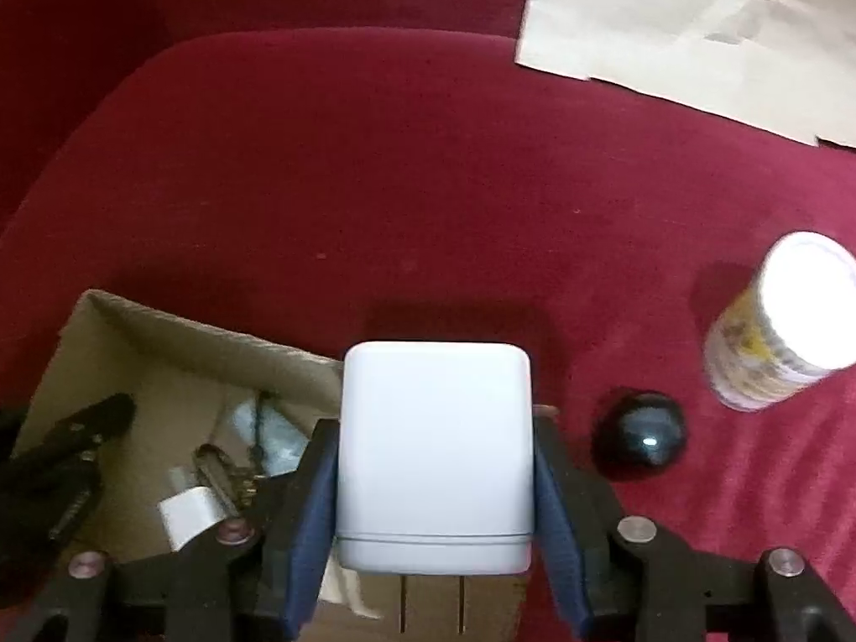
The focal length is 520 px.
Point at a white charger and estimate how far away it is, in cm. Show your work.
Pixel: (438, 419)
Endpoints: (339, 456), (533, 460)
Size in pixels = sqrt((533 - 339)^2 + (460 - 456)^2) = 194 px
Physical size ≈ 3.9 cm
Distance from the camera = focal length * physical size / size in pixels = 520 * 3.9 / 194 = 10.5 cm
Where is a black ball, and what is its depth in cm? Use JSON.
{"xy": [644, 434], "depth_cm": 19.1}
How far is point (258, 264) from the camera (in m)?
0.281
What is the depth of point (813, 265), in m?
0.174
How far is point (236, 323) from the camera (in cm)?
26.3
